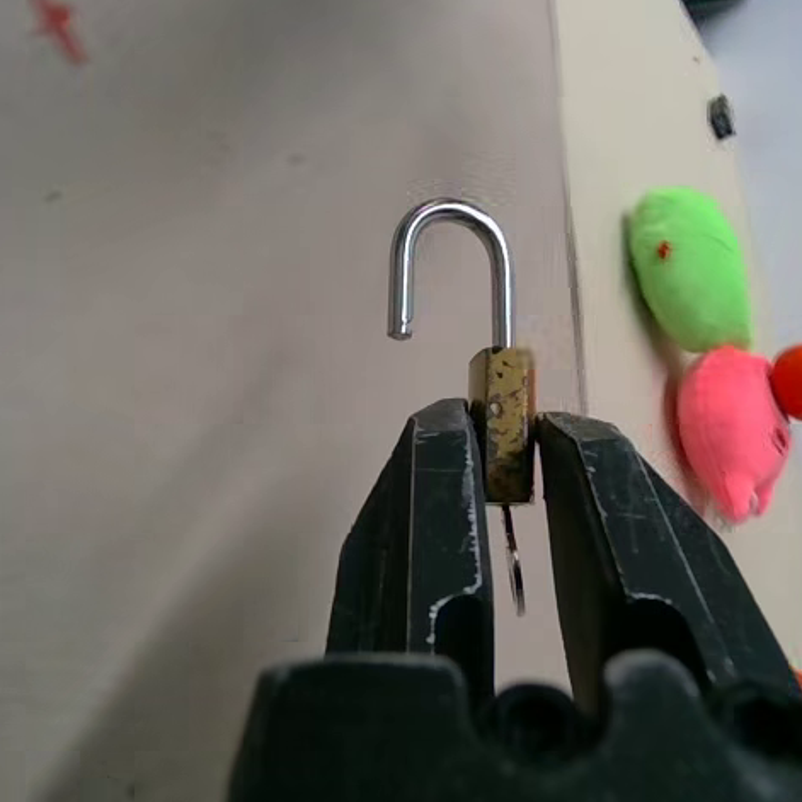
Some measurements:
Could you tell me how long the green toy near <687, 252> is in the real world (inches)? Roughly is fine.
About 4 in.
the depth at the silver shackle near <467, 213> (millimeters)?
About 118 mm.
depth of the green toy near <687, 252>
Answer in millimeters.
About 347 mm.
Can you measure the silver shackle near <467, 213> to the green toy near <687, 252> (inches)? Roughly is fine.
About 10 in.
